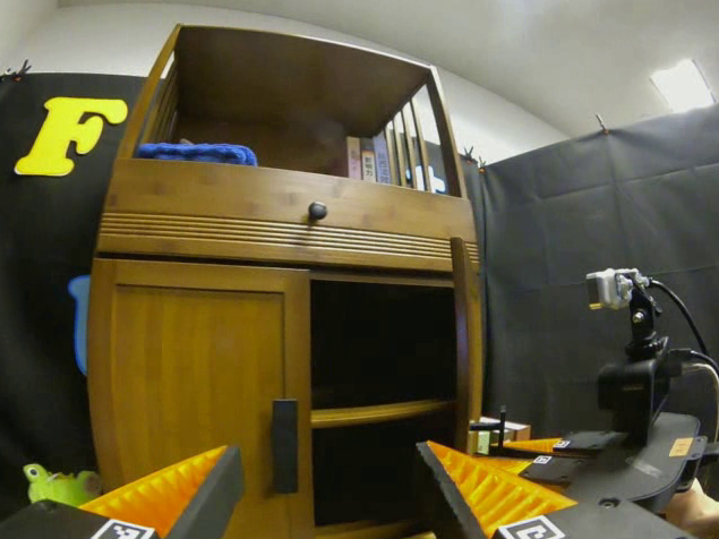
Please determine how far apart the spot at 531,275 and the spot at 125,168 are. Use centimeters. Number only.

138.3

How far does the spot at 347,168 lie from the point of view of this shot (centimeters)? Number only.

87.6

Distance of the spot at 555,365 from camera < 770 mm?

Nope

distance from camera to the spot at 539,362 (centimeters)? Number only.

120.7

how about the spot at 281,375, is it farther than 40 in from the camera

Nope

